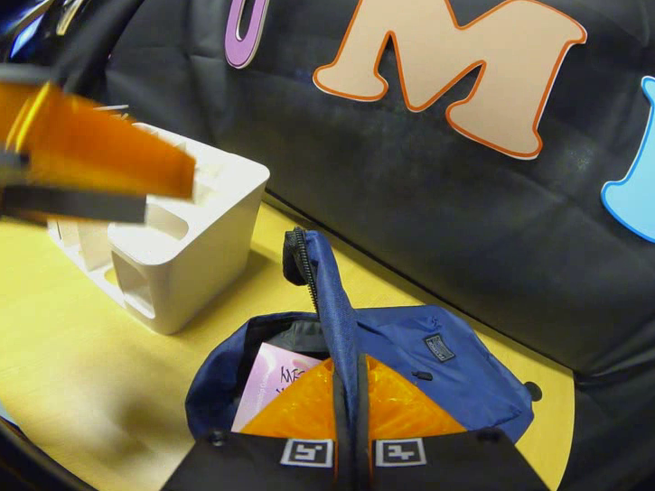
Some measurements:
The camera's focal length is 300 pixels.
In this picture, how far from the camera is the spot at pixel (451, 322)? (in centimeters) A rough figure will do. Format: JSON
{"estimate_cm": 39}
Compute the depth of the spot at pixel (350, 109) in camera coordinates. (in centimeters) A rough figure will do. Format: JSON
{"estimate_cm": 43}
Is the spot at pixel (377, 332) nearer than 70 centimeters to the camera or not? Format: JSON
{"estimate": true}
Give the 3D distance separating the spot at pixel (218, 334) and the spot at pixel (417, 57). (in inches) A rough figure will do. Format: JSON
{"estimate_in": 20}
